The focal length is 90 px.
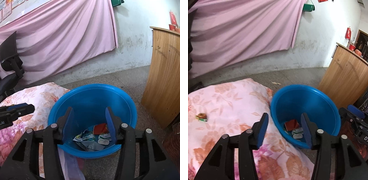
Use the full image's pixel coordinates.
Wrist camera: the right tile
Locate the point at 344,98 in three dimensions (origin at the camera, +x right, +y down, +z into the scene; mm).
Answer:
(556, 64, 551)

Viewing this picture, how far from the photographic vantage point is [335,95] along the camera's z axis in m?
0.629

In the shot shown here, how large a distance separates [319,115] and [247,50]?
34.64 inches

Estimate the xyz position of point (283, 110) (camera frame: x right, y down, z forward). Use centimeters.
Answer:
(2.2, 9.6, 38.3)

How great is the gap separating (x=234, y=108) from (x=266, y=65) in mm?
1020

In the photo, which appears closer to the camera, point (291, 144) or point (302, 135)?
point (291, 144)

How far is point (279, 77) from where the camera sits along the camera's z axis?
3.848 ft

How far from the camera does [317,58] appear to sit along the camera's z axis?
1548 mm

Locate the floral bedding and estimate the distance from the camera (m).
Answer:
[231,102], 0.196 m

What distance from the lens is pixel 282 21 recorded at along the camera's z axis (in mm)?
719

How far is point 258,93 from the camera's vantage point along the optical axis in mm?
251

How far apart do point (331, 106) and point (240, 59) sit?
92.4cm

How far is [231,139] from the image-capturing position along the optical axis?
64 mm

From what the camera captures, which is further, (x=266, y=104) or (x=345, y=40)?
(x=345, y=40)

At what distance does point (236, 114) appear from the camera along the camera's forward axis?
0.563ft

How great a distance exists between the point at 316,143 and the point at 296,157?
117 mm

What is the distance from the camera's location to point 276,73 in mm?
1240

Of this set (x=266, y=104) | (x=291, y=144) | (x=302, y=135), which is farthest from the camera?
(x=302, y=135)
